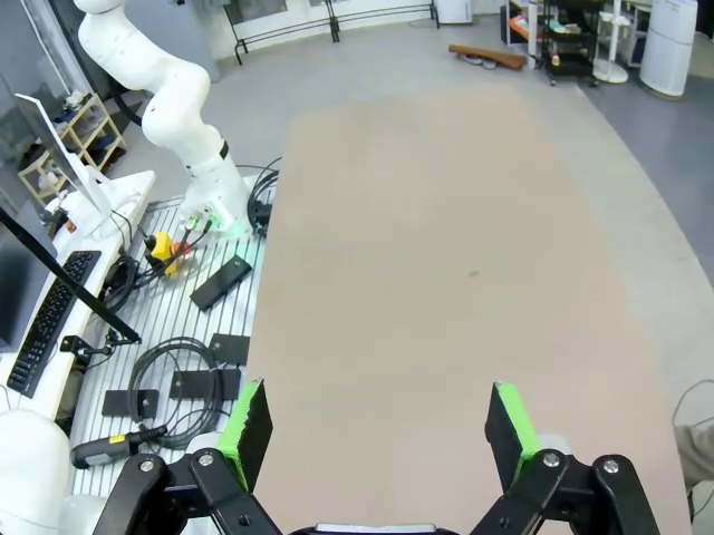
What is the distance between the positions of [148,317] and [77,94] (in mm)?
2936

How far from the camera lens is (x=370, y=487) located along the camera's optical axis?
451 millimetres

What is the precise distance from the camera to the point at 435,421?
488 millimetres

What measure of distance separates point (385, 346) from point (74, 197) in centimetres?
127.9

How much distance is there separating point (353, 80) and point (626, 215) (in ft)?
7.11

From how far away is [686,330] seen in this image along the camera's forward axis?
4.286 feet

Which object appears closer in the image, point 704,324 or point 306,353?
point 306,353

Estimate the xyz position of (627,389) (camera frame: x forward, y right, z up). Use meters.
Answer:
(0.448, 0.366, -0.154)

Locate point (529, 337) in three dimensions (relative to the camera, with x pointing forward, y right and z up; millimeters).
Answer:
(529, 240, -86)

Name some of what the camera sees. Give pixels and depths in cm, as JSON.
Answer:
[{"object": "white moulded arm housing", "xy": [169, 78], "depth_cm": 70.3}]

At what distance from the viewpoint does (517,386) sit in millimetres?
492

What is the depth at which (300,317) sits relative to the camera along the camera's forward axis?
24.49 inches

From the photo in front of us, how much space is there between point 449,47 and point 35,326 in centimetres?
325.0

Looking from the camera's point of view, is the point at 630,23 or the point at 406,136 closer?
the point at 406,136

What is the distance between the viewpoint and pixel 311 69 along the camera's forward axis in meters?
3.15

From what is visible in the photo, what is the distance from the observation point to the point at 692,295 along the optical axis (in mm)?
1384

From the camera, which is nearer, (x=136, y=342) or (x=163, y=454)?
(x=163, y=454)

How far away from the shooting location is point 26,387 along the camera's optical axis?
0.71m
